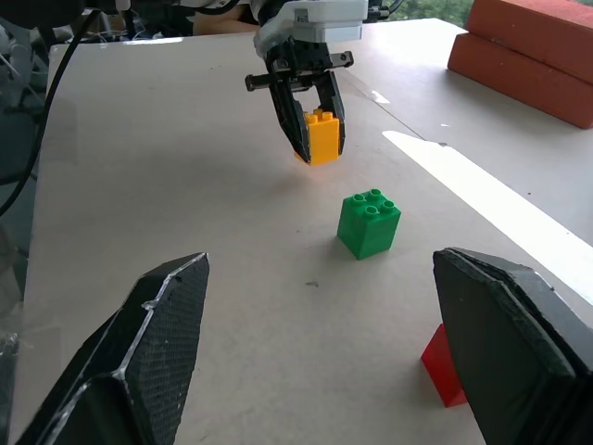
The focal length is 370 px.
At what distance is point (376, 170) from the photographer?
0.35m

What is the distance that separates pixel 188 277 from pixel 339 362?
0.14 metres

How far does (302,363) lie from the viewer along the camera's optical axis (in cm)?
20.2

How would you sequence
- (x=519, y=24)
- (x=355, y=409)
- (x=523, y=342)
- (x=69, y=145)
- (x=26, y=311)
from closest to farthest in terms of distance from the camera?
(x=523, y=342)
(x=355, y=409)
(x=26, y=311)
(x=69, y=145)
(x=519, y=24)

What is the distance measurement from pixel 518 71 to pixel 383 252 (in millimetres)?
406

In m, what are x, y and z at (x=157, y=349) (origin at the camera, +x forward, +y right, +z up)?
(0.068, -0.025, -0.024)

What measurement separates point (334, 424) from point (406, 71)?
0.53 m

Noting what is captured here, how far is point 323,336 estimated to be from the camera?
0.705ft

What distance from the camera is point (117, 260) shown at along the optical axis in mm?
253

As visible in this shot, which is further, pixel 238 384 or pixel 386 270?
pixel 386 270

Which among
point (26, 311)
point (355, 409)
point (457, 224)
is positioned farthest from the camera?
point (457, 224)

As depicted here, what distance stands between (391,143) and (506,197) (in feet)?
0.41

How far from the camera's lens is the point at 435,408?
0.19 m

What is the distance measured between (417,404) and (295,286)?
98 millimetres

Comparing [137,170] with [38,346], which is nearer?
[38,346]

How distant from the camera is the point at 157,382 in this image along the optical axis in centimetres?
6.6

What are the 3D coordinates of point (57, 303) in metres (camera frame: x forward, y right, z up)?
(0.226, -0.146, -0.051)

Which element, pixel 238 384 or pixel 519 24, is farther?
pixel 519 24

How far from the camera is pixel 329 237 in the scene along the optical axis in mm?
278

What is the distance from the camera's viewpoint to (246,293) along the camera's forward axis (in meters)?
0.24

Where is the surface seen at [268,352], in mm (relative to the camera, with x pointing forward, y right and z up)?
(206, -13, -74)

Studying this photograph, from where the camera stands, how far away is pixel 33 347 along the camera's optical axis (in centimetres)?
20.5
